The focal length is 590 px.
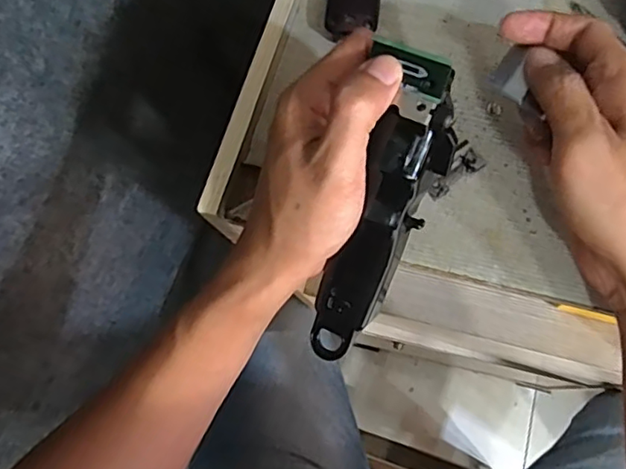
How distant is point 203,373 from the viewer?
1.103 ft

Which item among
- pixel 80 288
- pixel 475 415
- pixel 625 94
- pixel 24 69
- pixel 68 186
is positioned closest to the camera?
pixel 625 94

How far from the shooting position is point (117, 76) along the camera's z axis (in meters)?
0.641

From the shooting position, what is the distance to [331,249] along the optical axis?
29.7cm

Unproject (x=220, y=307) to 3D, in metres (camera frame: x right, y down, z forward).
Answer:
(-0.046, 0.037, 0.316)

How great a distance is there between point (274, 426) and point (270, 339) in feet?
0.334

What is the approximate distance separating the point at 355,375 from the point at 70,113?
0.782 metres

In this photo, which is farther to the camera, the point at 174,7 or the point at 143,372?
the point at 174,7

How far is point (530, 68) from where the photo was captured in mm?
280

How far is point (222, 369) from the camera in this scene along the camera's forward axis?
0.342 m

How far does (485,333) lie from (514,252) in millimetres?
276

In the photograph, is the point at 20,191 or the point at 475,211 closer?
the point at 475,211

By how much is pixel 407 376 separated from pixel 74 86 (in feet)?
2.735

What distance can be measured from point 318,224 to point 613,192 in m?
0.135

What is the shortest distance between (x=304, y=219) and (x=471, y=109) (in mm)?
147

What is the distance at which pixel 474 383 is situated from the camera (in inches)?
45.08

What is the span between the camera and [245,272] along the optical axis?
0.311 metres

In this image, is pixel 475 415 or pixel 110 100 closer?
pixel 110 100

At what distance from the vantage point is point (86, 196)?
2.085ft

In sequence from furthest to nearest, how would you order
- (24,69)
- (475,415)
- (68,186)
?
(475,415) → (68,186) → (24,69)

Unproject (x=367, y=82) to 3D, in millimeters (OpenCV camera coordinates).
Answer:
(25, -70, 261)

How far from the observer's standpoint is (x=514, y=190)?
1.118 ft

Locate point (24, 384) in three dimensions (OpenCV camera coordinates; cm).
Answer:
(-27.7, 14.4, 62.7)
